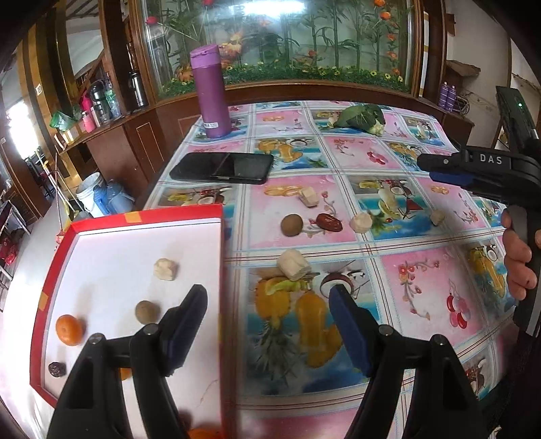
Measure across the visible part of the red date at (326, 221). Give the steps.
Real size ≈ 3.3 cm
Edge pixels: (315, 218), (342, 227)
Size in the image = √((342 − 315)² + (227 − 218)²) = 28 px
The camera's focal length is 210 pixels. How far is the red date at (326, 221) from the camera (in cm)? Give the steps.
Distance from the camera = focal length × real size / size in the image = 210 × 3.3 / 28 = 24.8 cm
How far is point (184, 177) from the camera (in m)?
0.31
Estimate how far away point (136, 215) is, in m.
0.23
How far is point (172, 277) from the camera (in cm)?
19.1
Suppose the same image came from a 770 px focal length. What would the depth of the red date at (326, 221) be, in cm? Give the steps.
Distance from the camera = focal length × real size / size in the image = 770 × 3.3 / 28 = 90.8 cm
